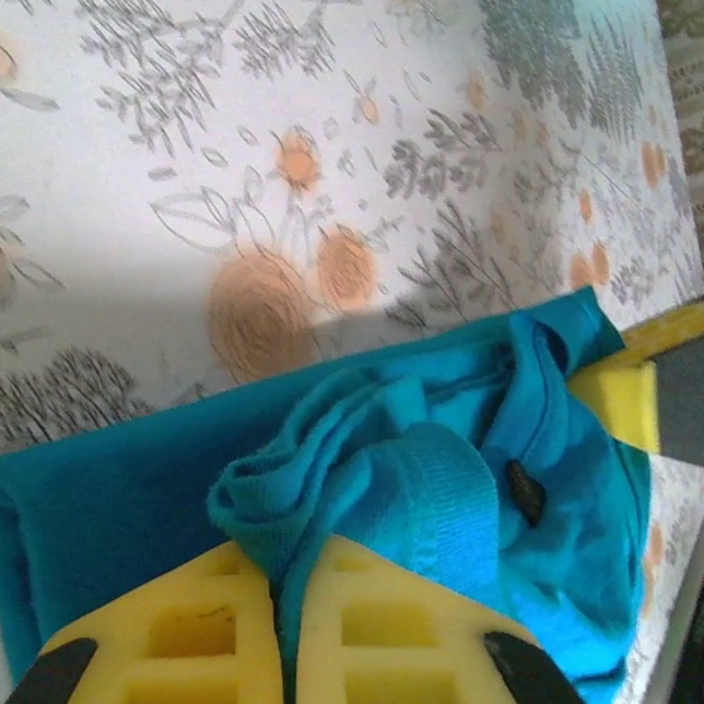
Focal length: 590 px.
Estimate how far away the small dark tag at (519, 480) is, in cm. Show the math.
Real size ~ 1.9 cm
Edges: (507, 462), (542, 514)
Size in the image = sqrt((542 - 507)**2 + (514 - 462)**2) = 63 px
Distance from the camera = focal length * real size / size in the image = 590 * 1.9 / 63 = 17.8 cm
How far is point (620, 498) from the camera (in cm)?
20.2
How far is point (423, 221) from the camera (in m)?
0.23
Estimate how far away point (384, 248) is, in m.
0.21
